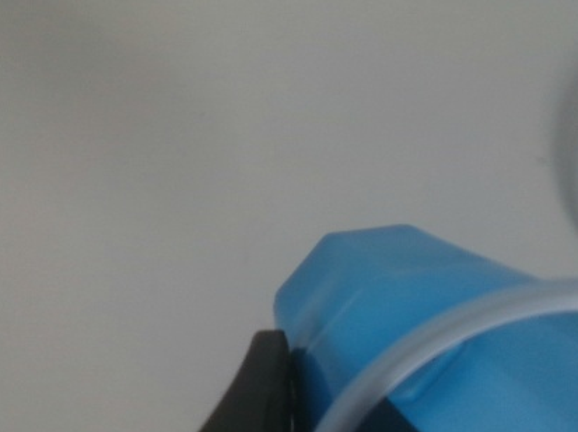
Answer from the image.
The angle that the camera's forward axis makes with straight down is 10°.
